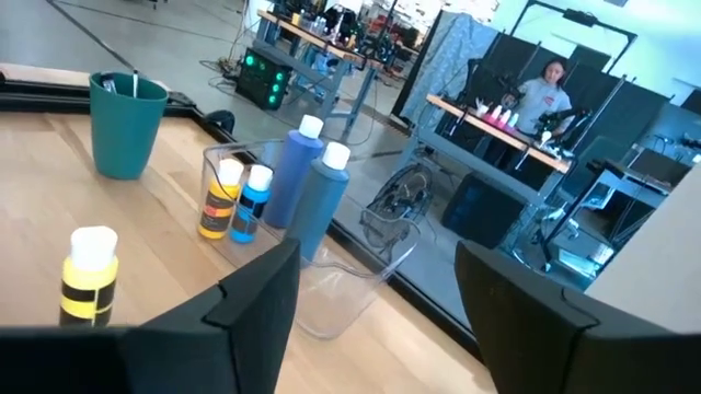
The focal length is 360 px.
In a Cartesian frame with y pointing up over the image, would subtracting the y of the teal cup from the y of the yellow paint bottle near (91,264) give a negative or positive number?

negative

Swinging the camera left or right: which one points it more at the teal cup?

left

Suppose a depth-based mist overlay is applied to the picture. Which of the yellow paint bottle near (91,264) or the teal cup would be hidden less by the mist?

the yellow paint bottle

If the camera were rotated 180 degrees about its viewing axis, would the teal cup appear to the right of the gripper?

yes

